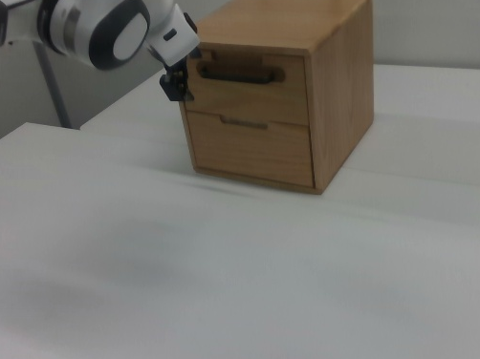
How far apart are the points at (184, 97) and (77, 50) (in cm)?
25.2
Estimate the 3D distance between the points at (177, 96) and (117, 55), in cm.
22.0
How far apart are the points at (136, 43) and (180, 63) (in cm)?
17.9
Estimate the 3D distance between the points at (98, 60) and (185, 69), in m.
0.232
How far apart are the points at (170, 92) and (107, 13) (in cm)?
23.8
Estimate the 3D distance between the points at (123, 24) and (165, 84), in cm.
20.3
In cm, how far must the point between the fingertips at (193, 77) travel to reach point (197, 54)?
4.5
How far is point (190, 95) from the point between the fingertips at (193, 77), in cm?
5.3
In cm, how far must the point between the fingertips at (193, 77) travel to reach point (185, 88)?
7.1
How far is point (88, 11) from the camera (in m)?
0.784
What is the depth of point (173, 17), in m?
0.890
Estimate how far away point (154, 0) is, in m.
0.843
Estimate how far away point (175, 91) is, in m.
1.002
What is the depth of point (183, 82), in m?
1.026
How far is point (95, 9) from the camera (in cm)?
78.1
